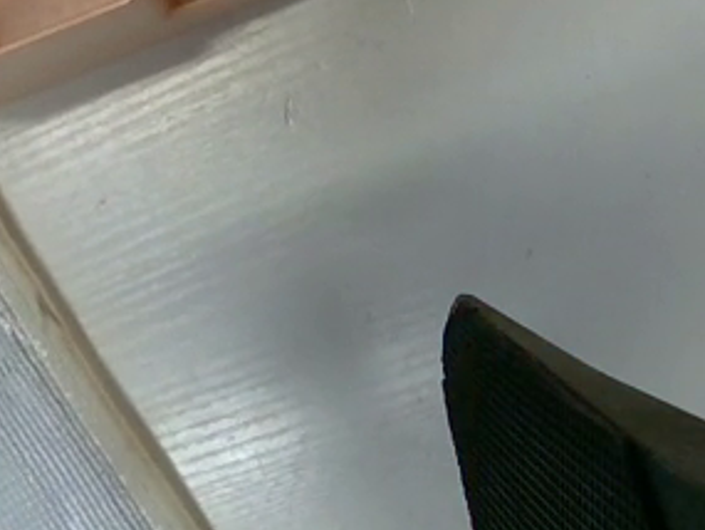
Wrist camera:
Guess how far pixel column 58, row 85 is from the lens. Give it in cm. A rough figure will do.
30 centimetres
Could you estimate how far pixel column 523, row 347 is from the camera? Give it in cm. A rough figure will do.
12 centimetres
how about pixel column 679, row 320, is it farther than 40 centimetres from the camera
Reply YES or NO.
NO
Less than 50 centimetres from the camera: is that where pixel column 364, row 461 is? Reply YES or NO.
YES
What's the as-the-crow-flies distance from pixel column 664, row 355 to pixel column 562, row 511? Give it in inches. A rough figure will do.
9 inches
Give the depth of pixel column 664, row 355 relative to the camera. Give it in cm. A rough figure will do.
32 centimetres
